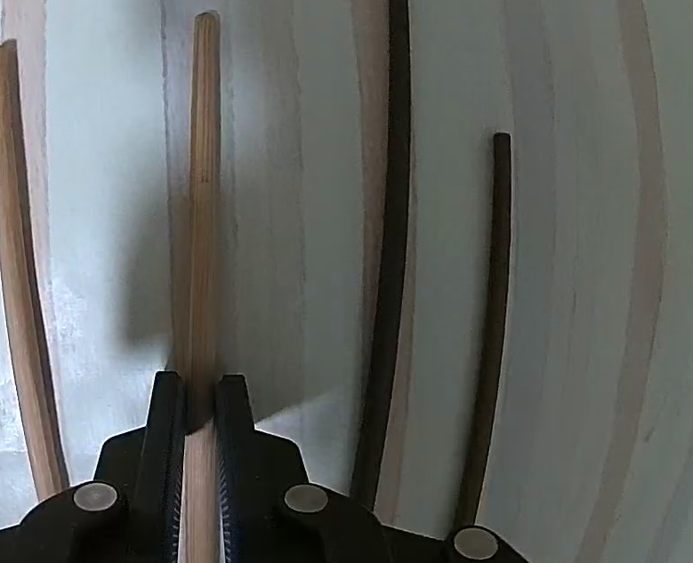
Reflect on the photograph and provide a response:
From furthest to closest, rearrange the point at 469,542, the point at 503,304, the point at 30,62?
the point at 503,304
the point at 30,62
the point at 469,542

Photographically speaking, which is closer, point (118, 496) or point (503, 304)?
point (118, 496)

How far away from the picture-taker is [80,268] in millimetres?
105

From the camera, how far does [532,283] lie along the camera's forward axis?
0.123 meters

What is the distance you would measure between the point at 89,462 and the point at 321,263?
0.233ft

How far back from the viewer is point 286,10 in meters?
0.103

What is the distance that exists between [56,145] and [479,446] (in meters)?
0.119

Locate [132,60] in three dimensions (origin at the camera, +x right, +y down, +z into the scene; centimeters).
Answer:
(-4.2, -4.6, 10.0)

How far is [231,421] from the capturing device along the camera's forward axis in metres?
0.099

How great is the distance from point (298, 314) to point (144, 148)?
1.85 inches

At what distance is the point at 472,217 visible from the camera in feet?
0.388

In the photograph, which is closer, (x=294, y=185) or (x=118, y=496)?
(x=118, y=496)

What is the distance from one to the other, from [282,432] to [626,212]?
9.9 centimetres

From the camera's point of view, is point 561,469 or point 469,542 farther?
point 561,469

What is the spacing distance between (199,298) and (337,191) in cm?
3.6

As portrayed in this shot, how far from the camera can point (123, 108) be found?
0.331 feet

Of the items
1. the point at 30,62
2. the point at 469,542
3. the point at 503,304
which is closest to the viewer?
the point at 469,542

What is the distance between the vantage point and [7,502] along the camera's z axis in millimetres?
110

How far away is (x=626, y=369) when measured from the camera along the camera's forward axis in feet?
0.437

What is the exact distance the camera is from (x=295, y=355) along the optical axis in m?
0.116

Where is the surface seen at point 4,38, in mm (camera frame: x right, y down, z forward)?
(-71, -53, 93)

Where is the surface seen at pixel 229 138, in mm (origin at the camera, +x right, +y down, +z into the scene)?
(-23, -29, 106)
